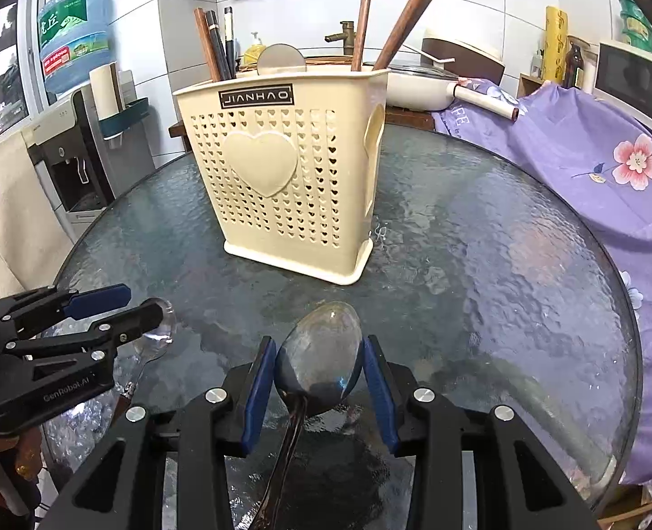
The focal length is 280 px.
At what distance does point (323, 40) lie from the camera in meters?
0.843

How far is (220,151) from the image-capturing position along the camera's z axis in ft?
0.576

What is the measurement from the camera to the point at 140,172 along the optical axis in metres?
0.808

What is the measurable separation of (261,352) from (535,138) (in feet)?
2.496

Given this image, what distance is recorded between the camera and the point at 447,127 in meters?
0.625

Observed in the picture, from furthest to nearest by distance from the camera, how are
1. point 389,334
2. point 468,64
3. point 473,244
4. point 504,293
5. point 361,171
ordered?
1. point 468,64
2. point 473,244
3. point 504,293
4. point 389,334
5. point 361,171

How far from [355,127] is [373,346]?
109mm

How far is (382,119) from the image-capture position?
16.9cm

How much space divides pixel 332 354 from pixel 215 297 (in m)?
0.143

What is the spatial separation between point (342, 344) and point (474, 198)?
30.9 centimetres

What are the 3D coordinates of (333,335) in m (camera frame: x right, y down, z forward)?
(0.003, 0.031, 0.119)

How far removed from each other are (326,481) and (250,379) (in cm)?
9.3

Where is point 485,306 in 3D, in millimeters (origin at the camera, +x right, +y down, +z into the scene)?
(134, 34, 204)

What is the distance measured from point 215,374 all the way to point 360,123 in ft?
0.595

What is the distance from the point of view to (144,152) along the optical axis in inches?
31.53

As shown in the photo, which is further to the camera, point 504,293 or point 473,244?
point 473,244

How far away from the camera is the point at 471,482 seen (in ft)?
0.358

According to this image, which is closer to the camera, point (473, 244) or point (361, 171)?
point (361, 171)

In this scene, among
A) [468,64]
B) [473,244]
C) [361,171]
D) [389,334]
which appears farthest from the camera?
[468,64]

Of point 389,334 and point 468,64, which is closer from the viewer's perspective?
point 389,334

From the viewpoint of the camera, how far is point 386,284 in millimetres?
225

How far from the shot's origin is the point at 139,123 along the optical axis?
72.7cm

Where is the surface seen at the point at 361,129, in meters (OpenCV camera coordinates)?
(0.019, -0.073, 0.137)
